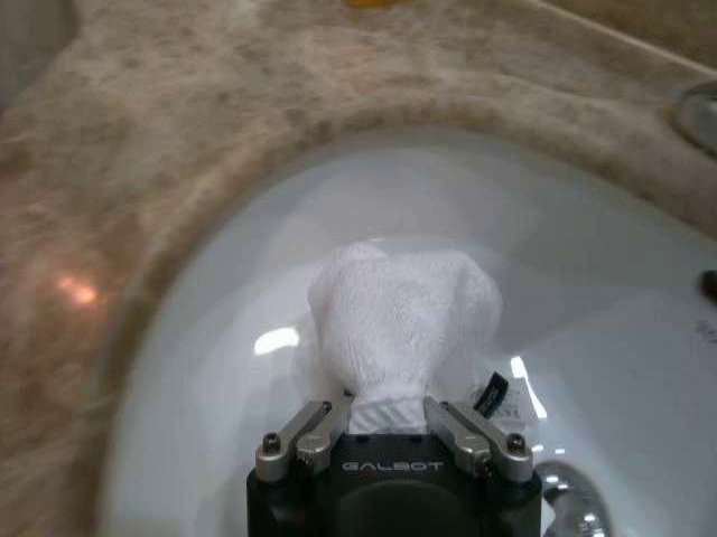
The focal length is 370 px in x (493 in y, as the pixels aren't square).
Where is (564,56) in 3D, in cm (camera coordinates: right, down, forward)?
(17.1, -14.2, 30.7)

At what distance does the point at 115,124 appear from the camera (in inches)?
10.90

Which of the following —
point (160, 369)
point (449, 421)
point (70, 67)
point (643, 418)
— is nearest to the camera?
point (449, 421)

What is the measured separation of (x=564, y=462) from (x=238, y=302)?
10.59 inches

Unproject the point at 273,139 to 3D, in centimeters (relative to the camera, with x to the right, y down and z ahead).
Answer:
(-6.4, -7.5, 26.2)

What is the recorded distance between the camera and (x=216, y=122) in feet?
0.894

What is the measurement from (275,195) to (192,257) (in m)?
0.075

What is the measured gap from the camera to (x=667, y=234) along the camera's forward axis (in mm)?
233

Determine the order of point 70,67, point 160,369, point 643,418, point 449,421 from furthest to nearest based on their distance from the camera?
1. point 70,67
2. point 643,418
3. point 160,369
4. point 449,421

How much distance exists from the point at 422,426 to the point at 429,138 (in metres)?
0.201

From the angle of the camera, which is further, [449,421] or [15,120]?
[15,120]

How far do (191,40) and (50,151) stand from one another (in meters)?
0.154

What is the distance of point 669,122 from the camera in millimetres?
250

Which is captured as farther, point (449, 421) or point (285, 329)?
point (285, 329)

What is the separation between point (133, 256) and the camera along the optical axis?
0.665 feet

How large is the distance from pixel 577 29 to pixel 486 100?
0.449ft

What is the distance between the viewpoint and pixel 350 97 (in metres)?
0.283

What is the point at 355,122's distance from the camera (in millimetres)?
280

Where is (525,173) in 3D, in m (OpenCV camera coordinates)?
(0.127, -0.061, 0.283)

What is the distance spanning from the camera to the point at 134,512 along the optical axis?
0.570 ft

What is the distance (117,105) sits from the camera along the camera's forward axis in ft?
0.963

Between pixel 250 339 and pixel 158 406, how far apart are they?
2.76 inches

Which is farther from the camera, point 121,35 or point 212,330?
point 121,35
